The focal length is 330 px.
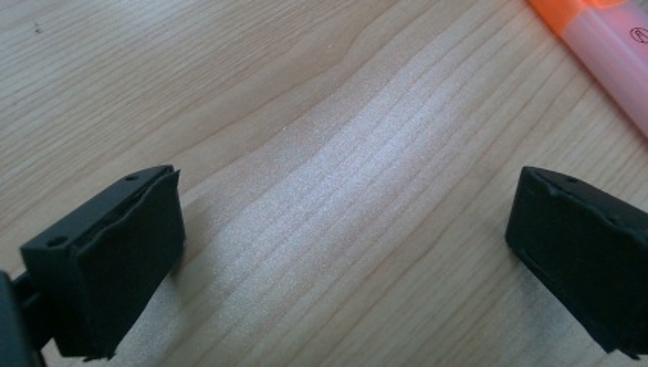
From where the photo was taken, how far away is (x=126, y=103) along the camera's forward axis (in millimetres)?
114

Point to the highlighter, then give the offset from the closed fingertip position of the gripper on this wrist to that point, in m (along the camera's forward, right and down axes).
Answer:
(604, 57), offset (0.001, 0.086, -0.045)

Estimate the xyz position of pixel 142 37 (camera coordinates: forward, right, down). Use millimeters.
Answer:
(126, -69, -56)

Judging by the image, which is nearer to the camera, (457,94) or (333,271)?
(333,271)

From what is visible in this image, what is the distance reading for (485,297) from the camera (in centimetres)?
9.2

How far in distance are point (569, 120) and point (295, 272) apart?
0.11 meters

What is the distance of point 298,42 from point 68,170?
0.295 feet

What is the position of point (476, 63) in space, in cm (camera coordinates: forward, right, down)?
(12.3, 5.6, -4.5)

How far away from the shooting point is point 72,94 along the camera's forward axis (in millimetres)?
116

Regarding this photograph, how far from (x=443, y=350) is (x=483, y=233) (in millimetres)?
35

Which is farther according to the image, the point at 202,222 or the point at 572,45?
the point at 572,45

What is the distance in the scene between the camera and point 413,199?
0.10 meters

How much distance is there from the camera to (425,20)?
13.1cm

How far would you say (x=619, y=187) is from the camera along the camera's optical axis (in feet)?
0.34

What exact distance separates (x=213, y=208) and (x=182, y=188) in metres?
0.01

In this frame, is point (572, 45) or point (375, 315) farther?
point (572, 45)

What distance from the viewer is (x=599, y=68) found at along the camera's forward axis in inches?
4.51

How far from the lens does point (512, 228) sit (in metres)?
0.09
